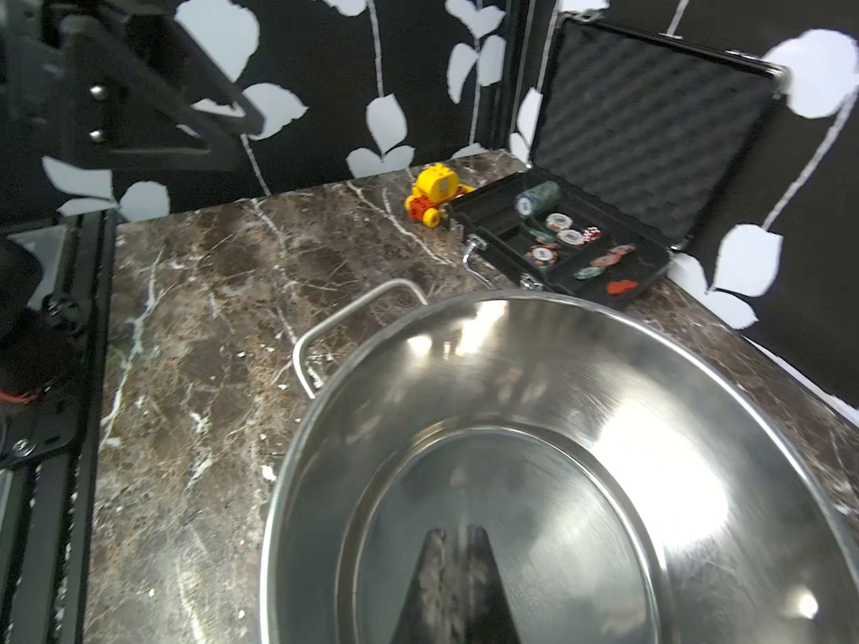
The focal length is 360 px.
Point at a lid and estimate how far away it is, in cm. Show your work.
Position in the image: (653, 109)
Opposite edges: (541, 108), (736, 158)
Size in pixels = √((736 − 541)² + (158 − 108)²) = 201 px
True size ≈ 28.9 cm
Depth = focal length × true size / size in pixels = 360 × 28.9 / 201 = 51.8 cm
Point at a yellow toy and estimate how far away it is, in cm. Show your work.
Position in the image: (436, 188)
Opposite edges: (410, 217), (455, 173)
Size in pixels = √((455 − 410)² + (217 − 173)²) = 63 px
True size ≈ 9.6 cm
Depth = focal length × true size / size in pixels = 360 × 9.6 / 63 = 54.9 cm
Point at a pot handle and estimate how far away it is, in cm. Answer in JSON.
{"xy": [335, 319], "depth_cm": 45.0}
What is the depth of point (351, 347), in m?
0.430
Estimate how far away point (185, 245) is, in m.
0.529
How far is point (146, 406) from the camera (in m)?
0.369
